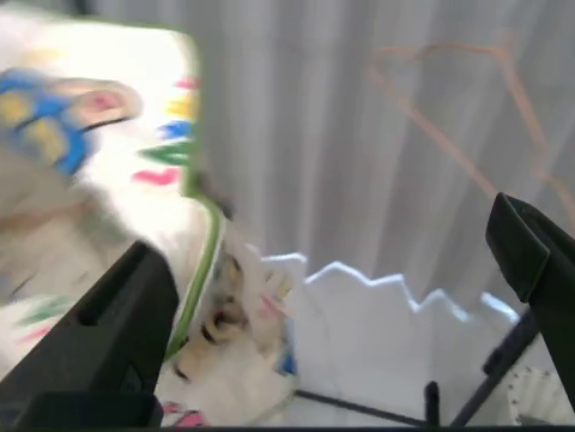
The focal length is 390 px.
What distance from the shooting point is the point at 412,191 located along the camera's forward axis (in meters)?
1.169

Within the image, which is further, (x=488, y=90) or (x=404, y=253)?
(x=404, y=253)

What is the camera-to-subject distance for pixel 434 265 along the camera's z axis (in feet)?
4.162

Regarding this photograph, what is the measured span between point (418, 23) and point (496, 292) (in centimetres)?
93.1

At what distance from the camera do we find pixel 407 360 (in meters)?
1.217

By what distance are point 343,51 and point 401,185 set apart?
0.431m

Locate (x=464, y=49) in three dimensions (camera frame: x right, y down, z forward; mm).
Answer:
(407, -384, 869)

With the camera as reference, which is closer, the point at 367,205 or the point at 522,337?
the point at 522,337

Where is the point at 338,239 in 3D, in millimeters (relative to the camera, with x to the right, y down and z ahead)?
(181, 83, 1394)

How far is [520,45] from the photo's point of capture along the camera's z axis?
32.40 inches

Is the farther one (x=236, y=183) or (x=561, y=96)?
(x=236, y=183)

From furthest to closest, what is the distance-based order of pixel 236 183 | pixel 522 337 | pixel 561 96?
pixel 236 183 > pixel 561 96 > pixel 522 337

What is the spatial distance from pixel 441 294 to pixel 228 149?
35.85 inches

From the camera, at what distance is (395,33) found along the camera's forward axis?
0.897 metres

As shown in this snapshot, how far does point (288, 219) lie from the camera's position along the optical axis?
1409 millimetres

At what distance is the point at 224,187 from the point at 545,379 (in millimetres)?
1083

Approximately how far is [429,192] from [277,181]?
0.493 metres

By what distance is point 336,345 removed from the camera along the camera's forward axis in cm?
126.0

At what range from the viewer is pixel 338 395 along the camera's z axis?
3.743 ft

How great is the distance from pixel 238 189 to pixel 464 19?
2.845 ft

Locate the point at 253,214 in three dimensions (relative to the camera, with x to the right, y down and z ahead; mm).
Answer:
(-127, -8, 1454)

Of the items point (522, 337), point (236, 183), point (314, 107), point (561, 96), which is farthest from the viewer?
point (236, 183)

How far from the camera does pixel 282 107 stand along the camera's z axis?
113.0 cm
